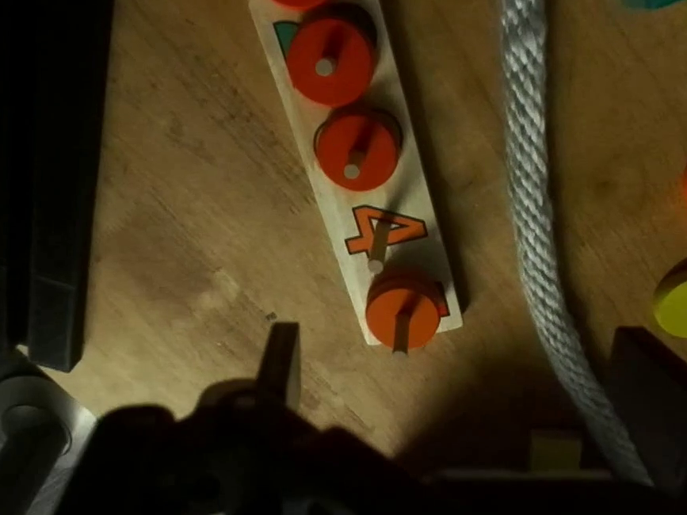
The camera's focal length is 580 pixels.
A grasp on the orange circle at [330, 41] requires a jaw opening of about 3.6 cm.
